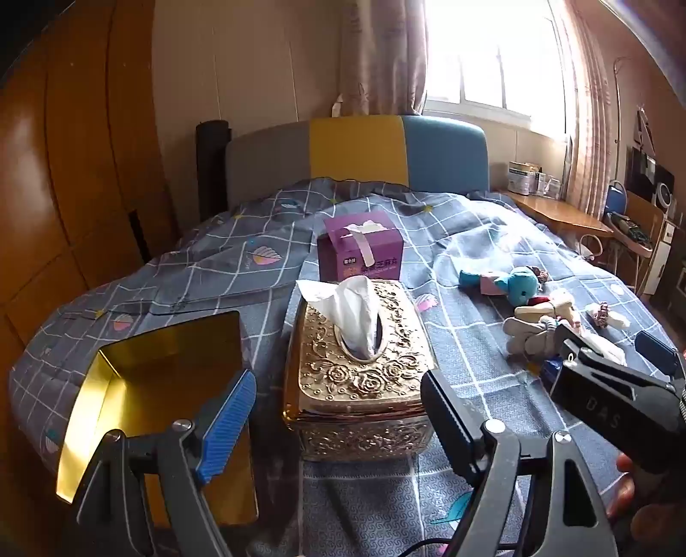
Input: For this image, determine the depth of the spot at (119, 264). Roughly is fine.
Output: 879 mm
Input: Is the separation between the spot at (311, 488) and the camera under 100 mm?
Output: no
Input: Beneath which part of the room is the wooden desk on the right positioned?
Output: Beneath the window
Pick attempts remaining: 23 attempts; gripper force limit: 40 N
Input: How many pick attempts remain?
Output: 23 attempts
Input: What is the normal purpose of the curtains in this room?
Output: Blocking light and providing privacy
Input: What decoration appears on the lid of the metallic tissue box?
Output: The lid is decorated with raised roses and scrolling floral designs.
